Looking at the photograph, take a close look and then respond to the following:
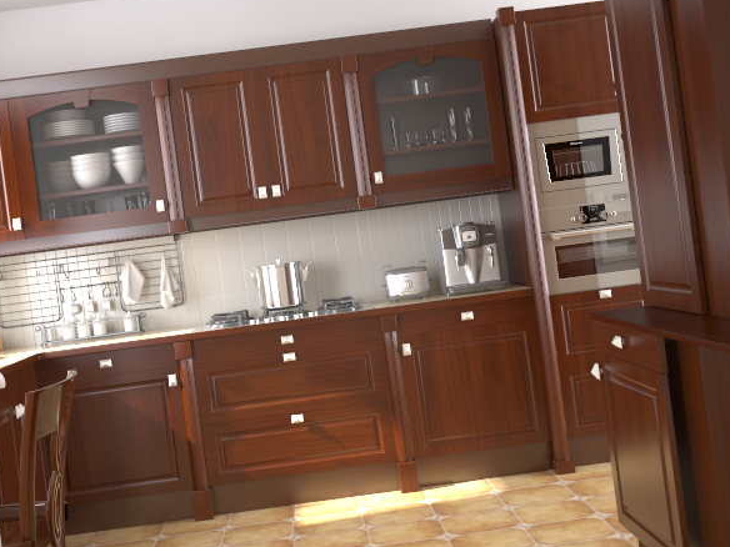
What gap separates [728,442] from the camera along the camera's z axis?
2.80 metres

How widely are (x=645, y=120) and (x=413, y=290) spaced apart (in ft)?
6.56

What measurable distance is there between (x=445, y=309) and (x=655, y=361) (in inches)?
77.8

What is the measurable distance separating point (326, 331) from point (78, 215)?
123 centimetres

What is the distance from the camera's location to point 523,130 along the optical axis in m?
4.79

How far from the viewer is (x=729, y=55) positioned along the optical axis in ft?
9.10

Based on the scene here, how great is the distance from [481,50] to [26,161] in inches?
82.4

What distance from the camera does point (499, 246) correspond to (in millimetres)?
5455

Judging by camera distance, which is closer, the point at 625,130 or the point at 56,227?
the point at 625,130

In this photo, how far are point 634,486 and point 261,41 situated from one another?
3012 millimetres

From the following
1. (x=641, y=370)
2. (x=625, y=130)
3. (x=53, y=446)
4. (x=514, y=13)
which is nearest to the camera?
(x=53, y=446)

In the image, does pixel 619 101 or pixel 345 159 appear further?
pixel 345 159

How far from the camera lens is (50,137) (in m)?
4.86

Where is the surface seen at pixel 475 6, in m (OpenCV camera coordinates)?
(0.54, -1.31, 5.42)

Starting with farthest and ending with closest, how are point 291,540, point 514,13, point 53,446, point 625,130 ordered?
point 514,13 > point 291,540 > point 625,130 > point 53,446

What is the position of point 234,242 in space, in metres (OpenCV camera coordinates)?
(-0.64, -0.15, 5.38)

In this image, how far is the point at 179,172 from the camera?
4.91 meters

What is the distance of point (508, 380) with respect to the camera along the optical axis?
4.89 meters

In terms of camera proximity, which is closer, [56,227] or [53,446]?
[53,446]

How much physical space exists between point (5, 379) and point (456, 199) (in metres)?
2.32

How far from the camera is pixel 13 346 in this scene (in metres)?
5.33

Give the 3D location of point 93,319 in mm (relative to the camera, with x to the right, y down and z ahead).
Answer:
(-1325, 222, 5346)

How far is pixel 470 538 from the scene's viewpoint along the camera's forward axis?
402cm
